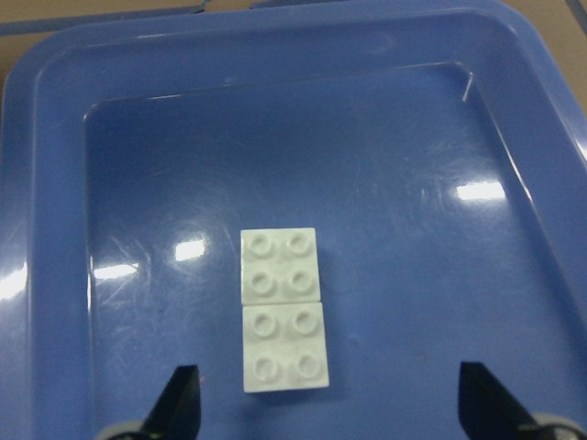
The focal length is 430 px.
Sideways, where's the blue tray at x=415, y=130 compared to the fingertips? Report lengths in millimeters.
55 millimeters right.
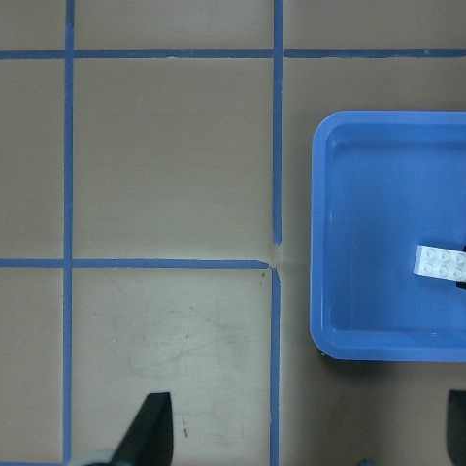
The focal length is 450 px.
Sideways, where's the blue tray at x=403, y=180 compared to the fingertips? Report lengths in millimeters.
127 millimeters right.
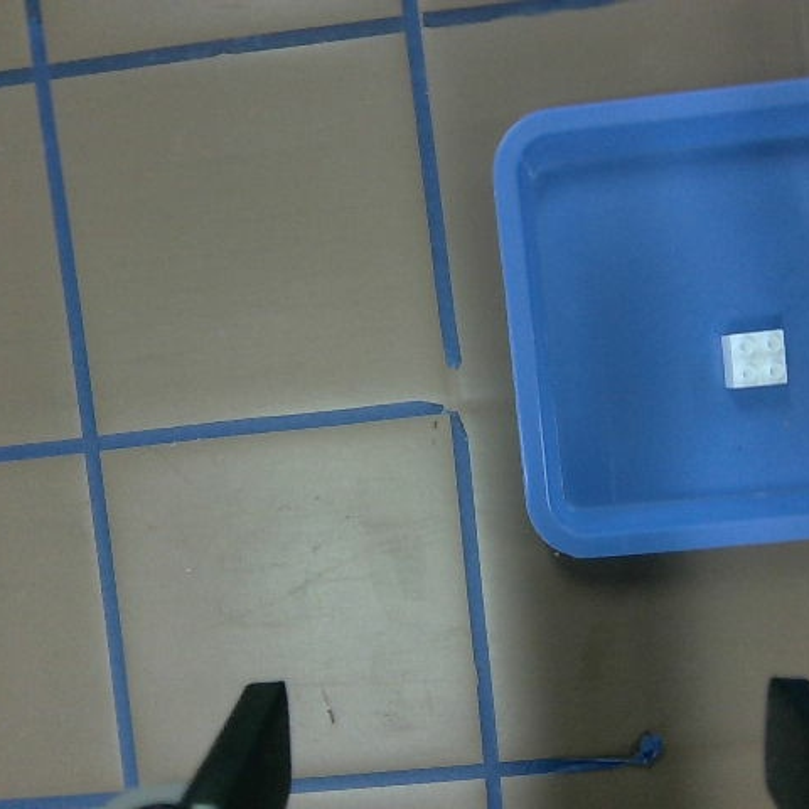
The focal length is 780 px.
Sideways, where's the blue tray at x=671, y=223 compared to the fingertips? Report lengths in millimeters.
110 millimeters right.
